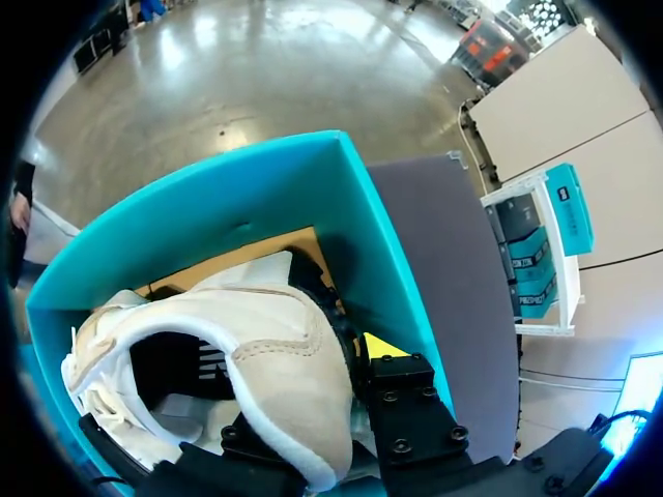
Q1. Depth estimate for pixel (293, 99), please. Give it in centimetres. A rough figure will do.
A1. roughly 117 cm

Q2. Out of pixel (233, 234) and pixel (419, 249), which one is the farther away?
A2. pixel (419, 249)

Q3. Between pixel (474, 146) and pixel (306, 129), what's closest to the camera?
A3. pixel (306, 129)

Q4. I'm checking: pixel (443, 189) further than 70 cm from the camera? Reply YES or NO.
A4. NO

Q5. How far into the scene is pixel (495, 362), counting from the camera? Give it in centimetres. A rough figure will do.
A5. roughly 31 cm

